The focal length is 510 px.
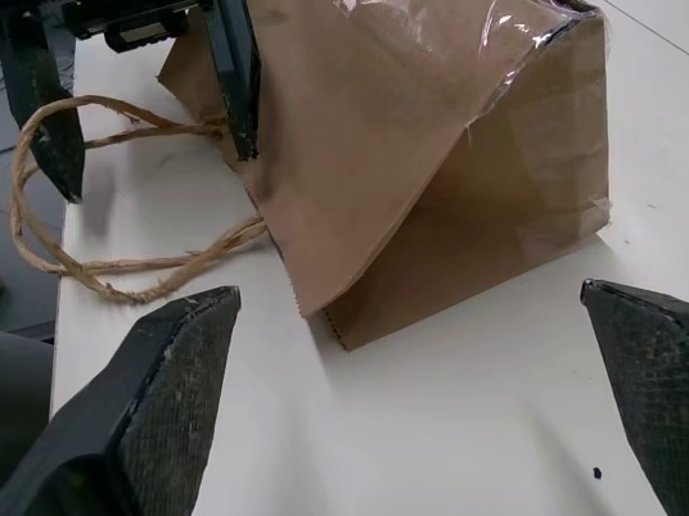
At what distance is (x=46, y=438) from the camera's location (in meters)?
0.059

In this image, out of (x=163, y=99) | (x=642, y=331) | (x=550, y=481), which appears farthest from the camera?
(x=163, y=99)

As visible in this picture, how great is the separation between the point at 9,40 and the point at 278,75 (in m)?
0.102

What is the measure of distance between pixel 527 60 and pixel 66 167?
18.0 cm

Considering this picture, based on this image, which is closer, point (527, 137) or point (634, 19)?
point (527, 137)

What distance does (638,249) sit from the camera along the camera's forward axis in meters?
0.202

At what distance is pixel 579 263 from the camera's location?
19.7cm

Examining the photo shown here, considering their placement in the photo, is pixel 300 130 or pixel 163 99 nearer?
pixel 300 130

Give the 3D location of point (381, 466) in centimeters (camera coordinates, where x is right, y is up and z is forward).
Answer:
(1.1, -6.2, 14.9)

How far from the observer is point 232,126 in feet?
0.687

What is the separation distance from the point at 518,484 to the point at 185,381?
0.366ft

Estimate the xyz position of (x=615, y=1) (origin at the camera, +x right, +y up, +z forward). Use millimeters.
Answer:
(204, 194, 371)

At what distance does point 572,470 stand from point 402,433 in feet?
0.167

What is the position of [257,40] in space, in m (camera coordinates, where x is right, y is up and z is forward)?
(-0.037, 0.093, 0.215)

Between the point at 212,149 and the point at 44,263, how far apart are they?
3.52 inches

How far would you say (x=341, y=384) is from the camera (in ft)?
0.547

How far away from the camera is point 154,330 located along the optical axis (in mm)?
76

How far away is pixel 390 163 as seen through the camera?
161mm

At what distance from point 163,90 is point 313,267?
162 mm

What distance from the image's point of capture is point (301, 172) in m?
0.199

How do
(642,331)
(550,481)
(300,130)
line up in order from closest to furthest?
(642,331), (550,481), (300,130)

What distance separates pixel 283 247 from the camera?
0.197 meters

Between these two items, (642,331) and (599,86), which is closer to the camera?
(642,331)
